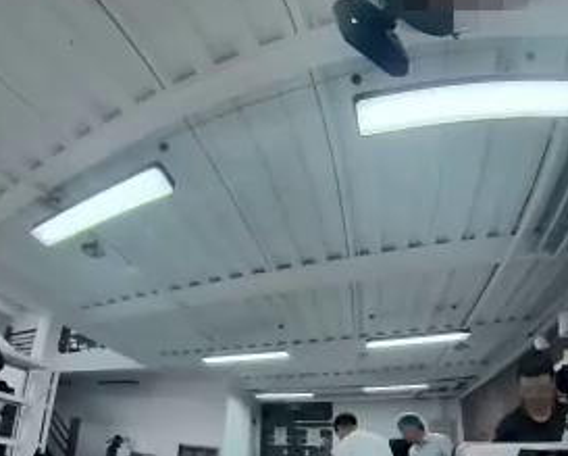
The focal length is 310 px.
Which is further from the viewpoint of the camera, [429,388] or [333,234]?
[429,388]

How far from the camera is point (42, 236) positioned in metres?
1.839

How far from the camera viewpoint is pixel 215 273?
3167 mm

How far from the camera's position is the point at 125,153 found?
1943mm

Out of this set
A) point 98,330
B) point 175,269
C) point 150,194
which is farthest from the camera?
point 98,330

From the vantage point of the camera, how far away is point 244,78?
1582 millimetres

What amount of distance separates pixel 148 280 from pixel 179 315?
0.870 m

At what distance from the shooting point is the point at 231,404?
4790mm

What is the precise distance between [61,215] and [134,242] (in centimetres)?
94.3

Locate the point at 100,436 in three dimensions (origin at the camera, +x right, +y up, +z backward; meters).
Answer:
(-3.192, -3.715, -4.154)

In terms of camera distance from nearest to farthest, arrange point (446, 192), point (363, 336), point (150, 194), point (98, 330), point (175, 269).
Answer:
point (150, 194) < point (446, 192) < point (175, 269) < point (98, 330) < point (363, 336)

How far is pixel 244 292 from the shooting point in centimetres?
314.6

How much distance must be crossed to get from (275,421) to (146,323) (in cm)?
334.6

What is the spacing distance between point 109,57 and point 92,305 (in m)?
3.179

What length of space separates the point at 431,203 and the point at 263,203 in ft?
4.159

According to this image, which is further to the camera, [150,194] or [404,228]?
[404,228]

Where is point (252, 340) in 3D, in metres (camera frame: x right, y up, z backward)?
(-0.411, -1.660, -4.571)

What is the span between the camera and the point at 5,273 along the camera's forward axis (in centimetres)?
260.3

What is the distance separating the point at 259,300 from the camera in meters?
3.599

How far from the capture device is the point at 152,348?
467.8 centimetres

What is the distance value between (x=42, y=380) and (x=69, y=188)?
2.167 metres

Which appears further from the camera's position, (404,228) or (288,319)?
(288,319)

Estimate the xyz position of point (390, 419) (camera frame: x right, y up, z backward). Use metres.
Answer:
(2.314, -3.482, -5.597)
